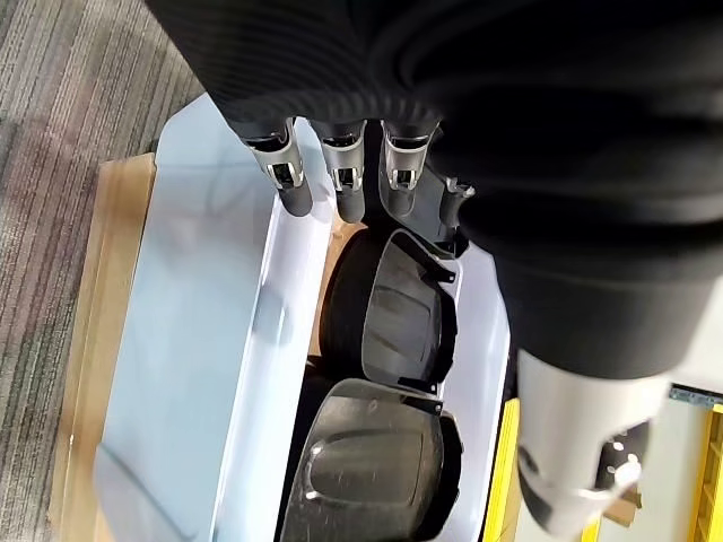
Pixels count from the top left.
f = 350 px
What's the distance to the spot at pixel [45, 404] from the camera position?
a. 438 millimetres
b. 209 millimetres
a. 438 millimetres
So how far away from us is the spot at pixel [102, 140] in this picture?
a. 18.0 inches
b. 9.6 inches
a. 18.0 inches
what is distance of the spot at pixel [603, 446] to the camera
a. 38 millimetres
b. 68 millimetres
b. 68 millimetres
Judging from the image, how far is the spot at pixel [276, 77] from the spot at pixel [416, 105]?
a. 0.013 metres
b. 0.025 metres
b. 0.025 metres
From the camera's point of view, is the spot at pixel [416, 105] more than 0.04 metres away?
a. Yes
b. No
a. Yes
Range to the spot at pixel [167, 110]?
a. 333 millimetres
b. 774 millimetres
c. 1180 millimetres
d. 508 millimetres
d. 508 millimetres
